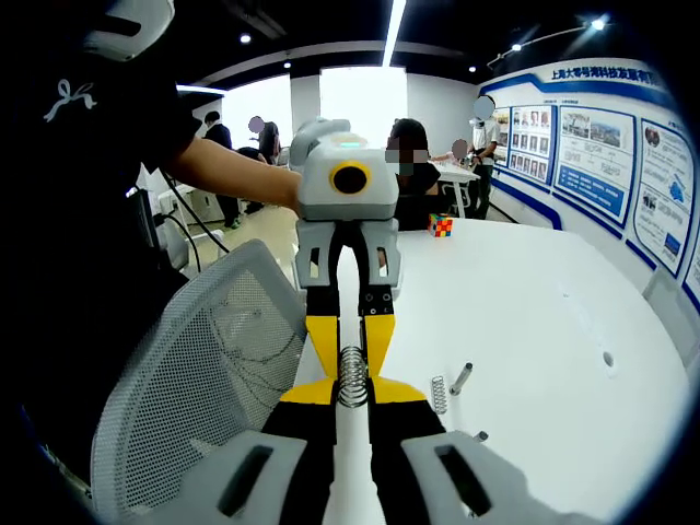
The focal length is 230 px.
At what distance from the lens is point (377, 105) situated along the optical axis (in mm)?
3706

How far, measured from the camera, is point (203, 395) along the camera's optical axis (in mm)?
196

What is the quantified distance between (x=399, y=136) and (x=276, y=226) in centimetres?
237.6

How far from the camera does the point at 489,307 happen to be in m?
0.390

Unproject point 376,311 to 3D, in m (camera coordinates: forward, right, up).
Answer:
(0.153, 0.015, -0.027)

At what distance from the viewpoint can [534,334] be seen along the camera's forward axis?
0.317m

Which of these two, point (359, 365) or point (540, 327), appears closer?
point (359, 365)

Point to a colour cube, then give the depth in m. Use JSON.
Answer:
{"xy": [441, 224], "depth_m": 0.641}

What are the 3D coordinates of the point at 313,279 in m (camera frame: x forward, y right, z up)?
(0.162, -0.029, -0.006)

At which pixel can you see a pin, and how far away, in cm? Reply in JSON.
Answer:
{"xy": [462, 378], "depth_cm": 23.4}

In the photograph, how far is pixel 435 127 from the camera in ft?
12.432

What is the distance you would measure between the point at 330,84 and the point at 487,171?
349.4cm

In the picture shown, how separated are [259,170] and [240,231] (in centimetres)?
302.9

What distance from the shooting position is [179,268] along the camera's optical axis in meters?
1.203

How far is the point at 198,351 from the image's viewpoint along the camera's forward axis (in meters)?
0.217

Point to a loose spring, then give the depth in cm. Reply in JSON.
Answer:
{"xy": [439, 395], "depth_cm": 25.3}

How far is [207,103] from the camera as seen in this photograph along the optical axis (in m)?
3.557

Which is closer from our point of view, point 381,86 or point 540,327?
point 540,327

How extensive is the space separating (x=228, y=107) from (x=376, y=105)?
3344 millimetres

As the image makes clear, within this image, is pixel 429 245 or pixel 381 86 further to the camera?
pixel 381 86
